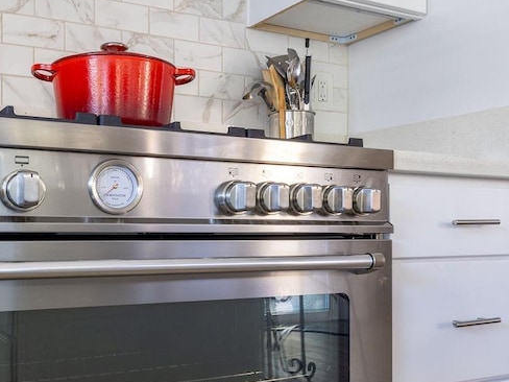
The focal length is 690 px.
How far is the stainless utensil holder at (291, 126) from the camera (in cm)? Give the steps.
Opposite edges: (268, 124), (314, 124)
Actual span: about 13.4 cm
Apparent span = 314 - 268 = 46 px
Depth = focal length * actual span / apparent span = 690 * 13.4 / 46 = 201.0 cm
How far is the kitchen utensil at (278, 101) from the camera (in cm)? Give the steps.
Opposite edges: (272, 64), (284, 139)
Actual span: about 21.9 cm
Apparent span = sqrt((284 - 272)^2 + (139 - 64)^2) = 76 px
Depth = focal length * actual span / apparent span = 690 * 21.9 / 76 = 198.8 cm
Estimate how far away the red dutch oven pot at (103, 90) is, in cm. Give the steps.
Opposite edges: (31, 67), (191, 82)
Actual span: about 30.5 cm
Apparent span = sqrt((191 - 31)^2 + (82 - 67)^2) = 161 px
Depth = focal length * actual span / apparent span = 690 * 30.5 / 161 = 130.7 cm
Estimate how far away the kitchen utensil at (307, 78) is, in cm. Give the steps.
Opposite edges: (308, 38), (307, 110)
Actual span: about 21.0 cm
Apparent span = sqrt((308 - 307)^2 + (110 - 38)^2) = 72 px
Depth = focal length * actual span / apparent span = 690 * 21.0 / 72 = 201.2 cm
